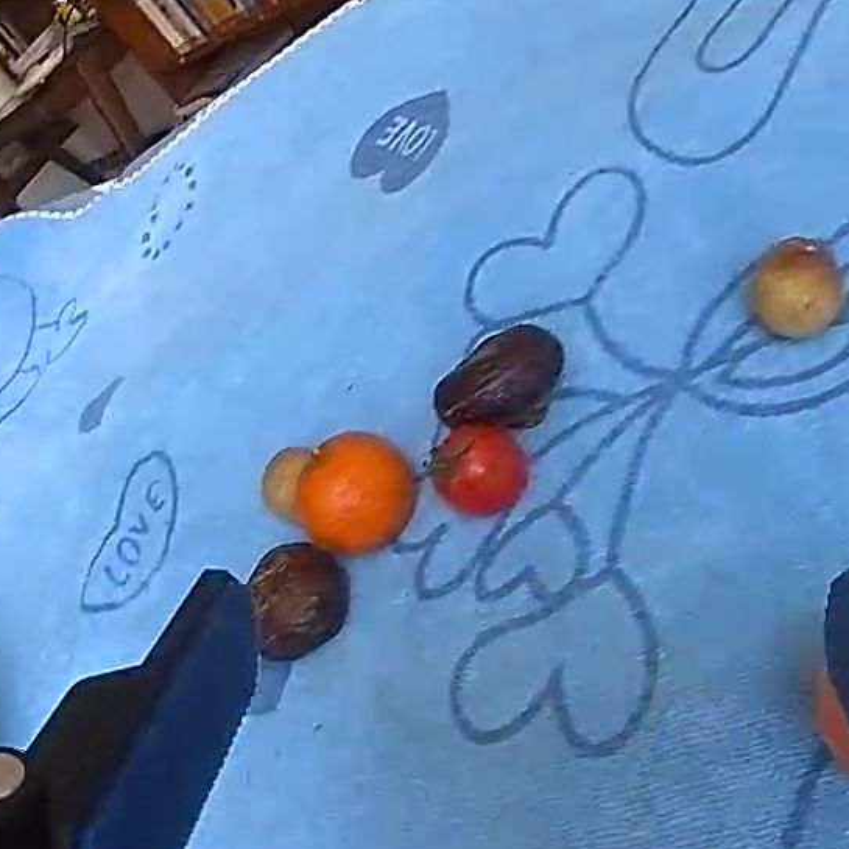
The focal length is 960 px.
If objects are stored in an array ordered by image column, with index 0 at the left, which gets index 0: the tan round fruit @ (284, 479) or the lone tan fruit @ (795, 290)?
the tan round fruit
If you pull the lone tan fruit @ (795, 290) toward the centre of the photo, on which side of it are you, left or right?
left
